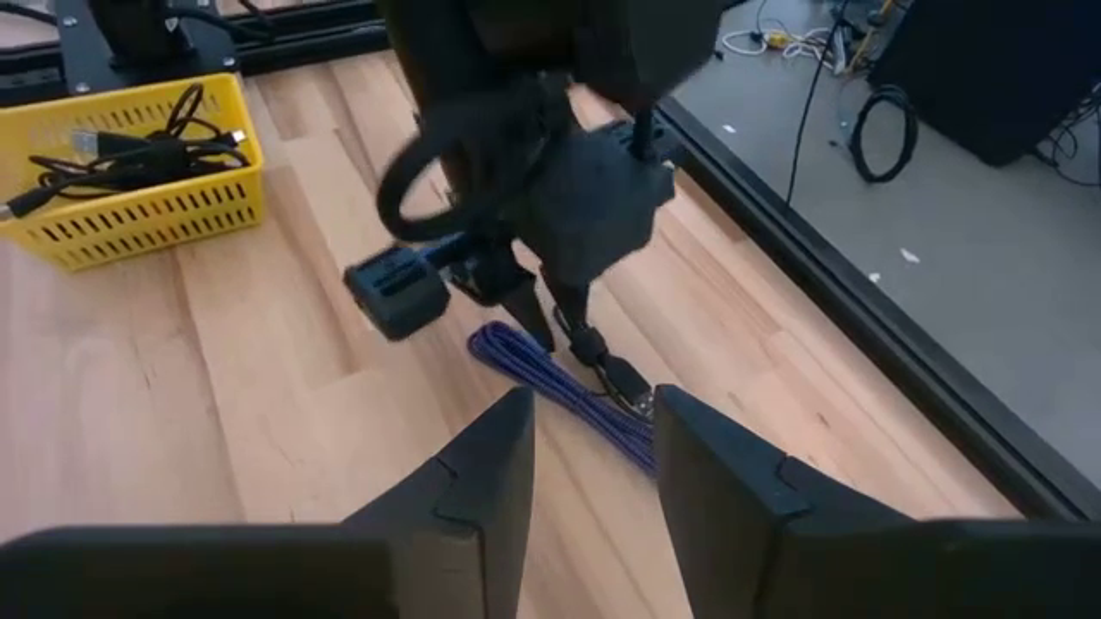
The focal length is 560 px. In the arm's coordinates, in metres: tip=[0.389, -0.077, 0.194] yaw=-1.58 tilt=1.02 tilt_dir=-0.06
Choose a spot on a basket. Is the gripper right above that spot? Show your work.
Basket: pixel (86, 232)
Where the gripper would land: (534, 606)
Offset right in the image ≈ -0.280 m
Offset up in the image ≈ 0.191 m
Image right, in the arm's axes = (cos(yaw), sin(yaw)) = (cos(-1.58), sin(-1.58)) = (-0.009, -1.000)
Image up, in the arm's axes = (-sin(yaw), cos(yaw)) = (1.000, -0.009)
Move = offset right × image right + offset up × image up = -0.280 × (-0.009, -1.000) + 0.191 × (1.000, -0.009) = (0.194, 0.278) m
Target = tip + move = (0.389, -0.077) + (0.194, 0.278) = (0.583, 0.201) m
Distance to move = √(0.194² + 0.278²) = 0.339 m
Lined up (within 0.02 m)? 0.339 ≥ 0.02, so no
